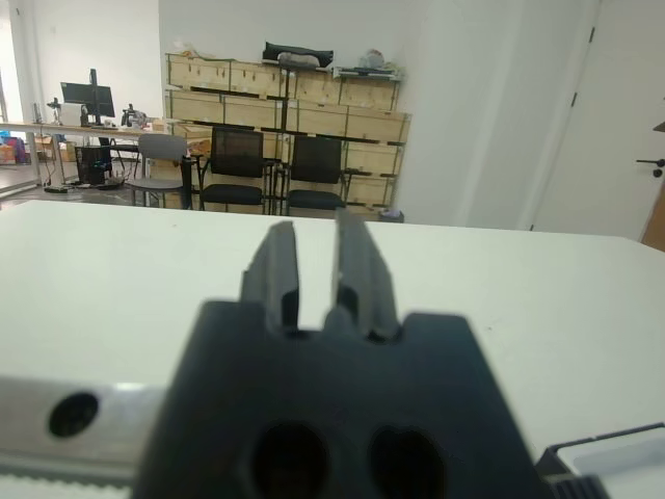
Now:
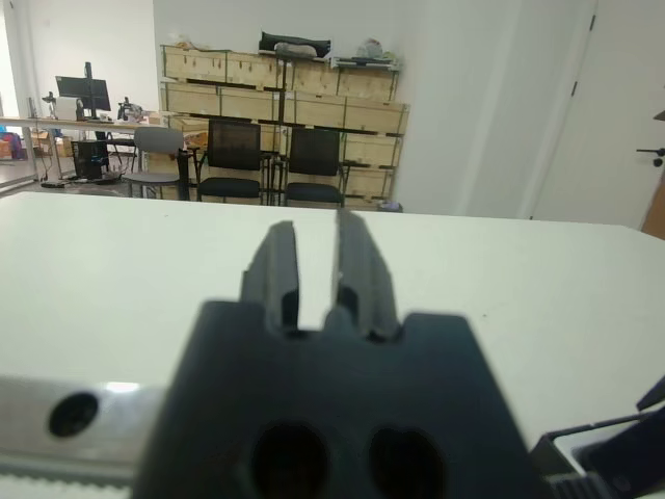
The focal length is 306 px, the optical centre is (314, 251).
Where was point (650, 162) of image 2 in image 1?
[650, 173]
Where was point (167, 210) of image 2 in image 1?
[170, 217]
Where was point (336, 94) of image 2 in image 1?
[338, 103]
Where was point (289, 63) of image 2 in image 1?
[292, 73]
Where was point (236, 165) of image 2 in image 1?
[238, 172]
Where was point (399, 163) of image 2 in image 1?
[400, 172]
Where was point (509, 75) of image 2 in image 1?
[509, 86]
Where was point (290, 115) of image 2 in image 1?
[292, 124]
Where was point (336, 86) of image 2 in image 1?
[338, 96]
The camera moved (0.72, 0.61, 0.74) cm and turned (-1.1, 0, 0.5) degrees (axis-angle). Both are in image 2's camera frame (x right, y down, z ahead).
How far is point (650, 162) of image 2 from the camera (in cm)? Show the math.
In image 1: (650, 173)
Lens distortion: too large to triangulate
Estimated depth ≈ 153.9 cm
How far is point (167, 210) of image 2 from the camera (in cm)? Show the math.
In image 1: (170, 217)
Lens distortion: small
Corrected for the turn = (170, 217) rotated by (1.1, 0, -0.5) degrees = (169, 212)
Disparity in x = 169 - 167 = 2 px, too small to triangulate
Estimated depth ≈ 56.8 cm
